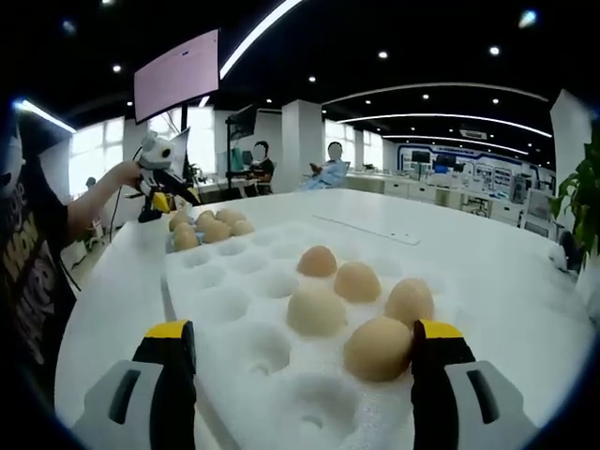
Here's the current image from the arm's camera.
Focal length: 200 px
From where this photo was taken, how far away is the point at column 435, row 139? 5.300 m
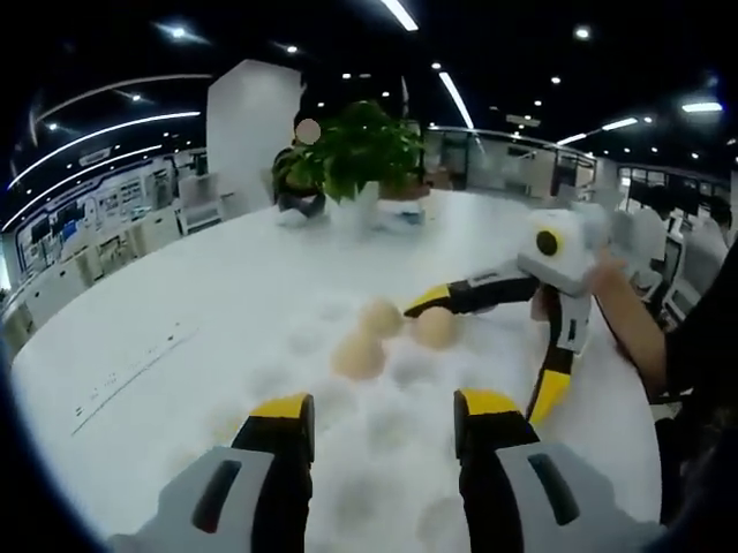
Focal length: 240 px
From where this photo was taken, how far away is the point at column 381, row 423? 0.142 m
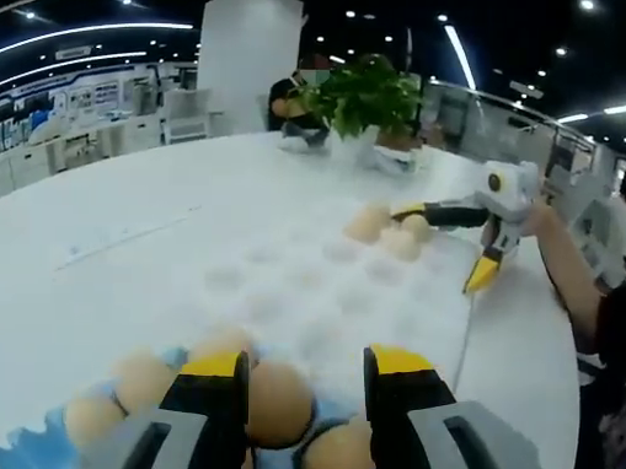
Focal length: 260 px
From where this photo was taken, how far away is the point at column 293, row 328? 0.178 m
